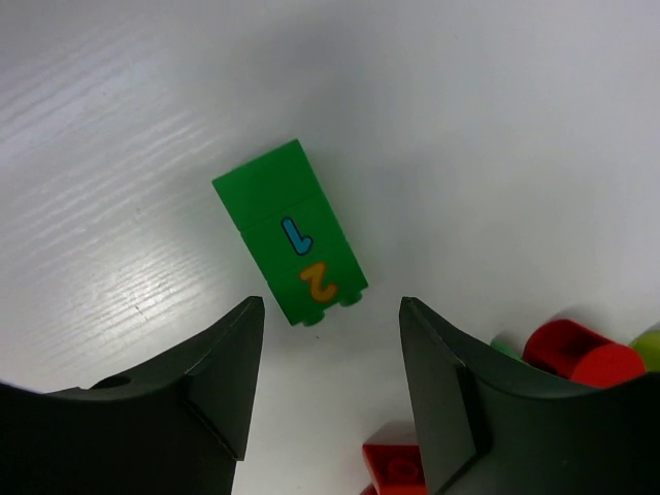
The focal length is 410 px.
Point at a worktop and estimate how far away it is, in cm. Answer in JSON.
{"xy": [495, 124], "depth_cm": 17.4}
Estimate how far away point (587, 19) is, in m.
0.17
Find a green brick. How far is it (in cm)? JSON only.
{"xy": [291, 235], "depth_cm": 13.9}
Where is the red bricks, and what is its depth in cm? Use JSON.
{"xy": [572, 353], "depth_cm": 17.5}
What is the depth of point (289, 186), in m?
0.14
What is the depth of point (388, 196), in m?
0.17
